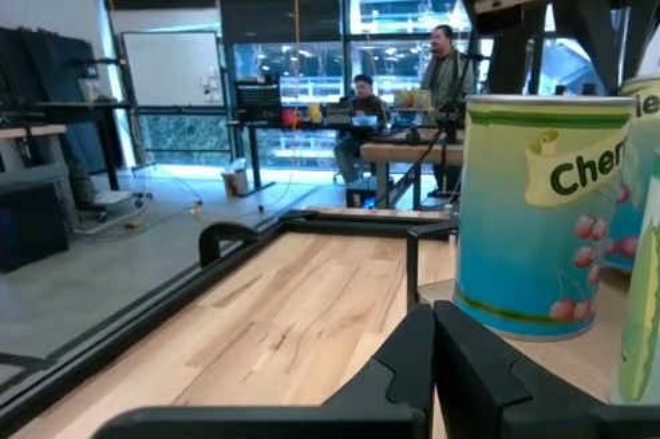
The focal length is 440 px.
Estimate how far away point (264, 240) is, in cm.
73.8
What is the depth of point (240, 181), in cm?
462.1
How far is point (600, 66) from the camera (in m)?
0.244
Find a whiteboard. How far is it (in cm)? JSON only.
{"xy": [173, 58], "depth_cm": 485.3}
